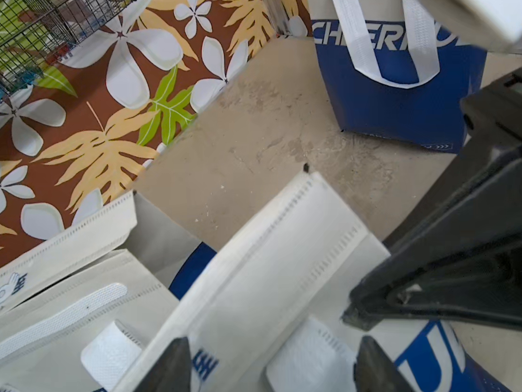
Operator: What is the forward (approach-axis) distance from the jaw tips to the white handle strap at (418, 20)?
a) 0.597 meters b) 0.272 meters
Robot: b) 0.272 meters
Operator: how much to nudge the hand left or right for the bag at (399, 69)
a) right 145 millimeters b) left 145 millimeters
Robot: a) right 145 millimeters
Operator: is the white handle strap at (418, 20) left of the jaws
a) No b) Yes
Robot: a) No
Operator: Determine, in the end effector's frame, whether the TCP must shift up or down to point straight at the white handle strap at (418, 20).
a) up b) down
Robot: a) up
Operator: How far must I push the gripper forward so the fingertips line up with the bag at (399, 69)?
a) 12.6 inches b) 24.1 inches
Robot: a) 12.6 inches
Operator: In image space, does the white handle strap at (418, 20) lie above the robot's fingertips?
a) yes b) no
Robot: a) yes
